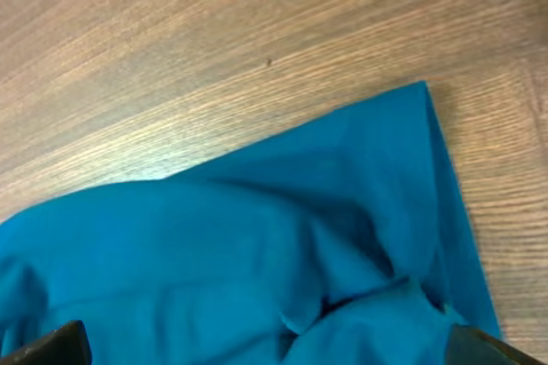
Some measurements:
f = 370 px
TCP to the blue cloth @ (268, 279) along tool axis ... 11cm.
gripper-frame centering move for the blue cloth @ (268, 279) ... Left 1cm; down 6cm.
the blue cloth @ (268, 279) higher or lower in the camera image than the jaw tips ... Higher.
